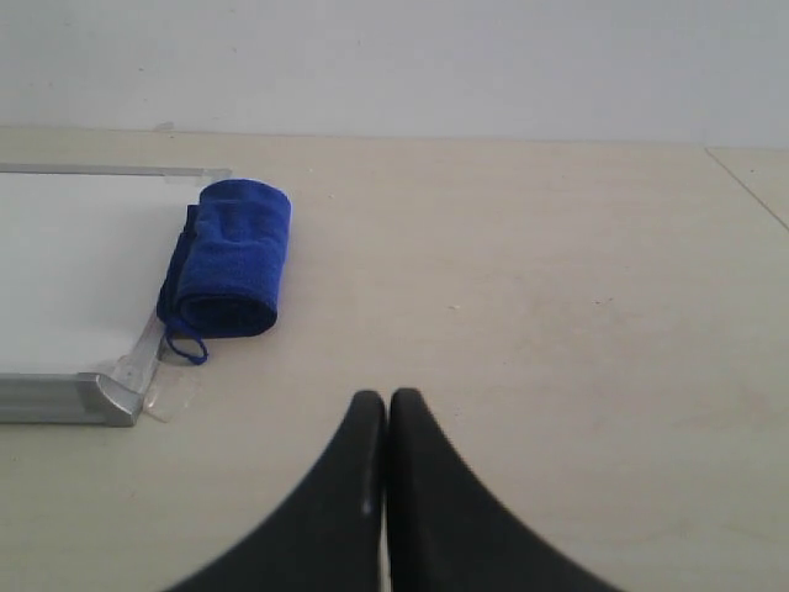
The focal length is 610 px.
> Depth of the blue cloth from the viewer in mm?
402 millimetres
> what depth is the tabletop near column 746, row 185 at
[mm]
605 millimetres
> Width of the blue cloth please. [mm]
81 millimetres
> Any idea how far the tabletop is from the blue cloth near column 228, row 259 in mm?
506 millimetres
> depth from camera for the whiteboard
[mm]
467 millimetres
